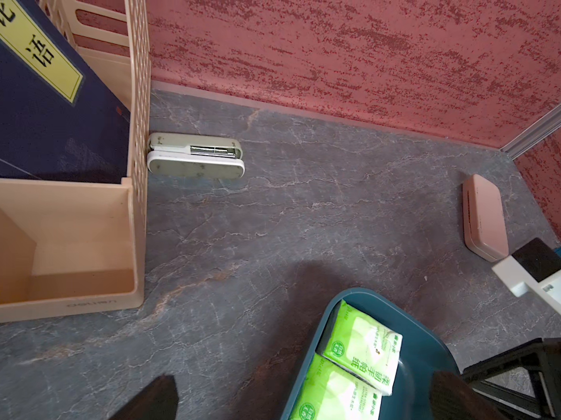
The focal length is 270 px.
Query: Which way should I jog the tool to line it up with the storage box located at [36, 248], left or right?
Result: left
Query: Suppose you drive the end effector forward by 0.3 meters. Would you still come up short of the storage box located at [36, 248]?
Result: no
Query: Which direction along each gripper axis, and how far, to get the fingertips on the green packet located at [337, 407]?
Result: 0.027 meters to the right, 0.129 meters down, 0.073 meters forward
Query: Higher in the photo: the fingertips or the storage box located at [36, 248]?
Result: the storage box located at [36, 248]
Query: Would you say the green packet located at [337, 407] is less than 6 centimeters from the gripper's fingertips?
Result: no
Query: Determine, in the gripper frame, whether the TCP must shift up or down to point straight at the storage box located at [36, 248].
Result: down
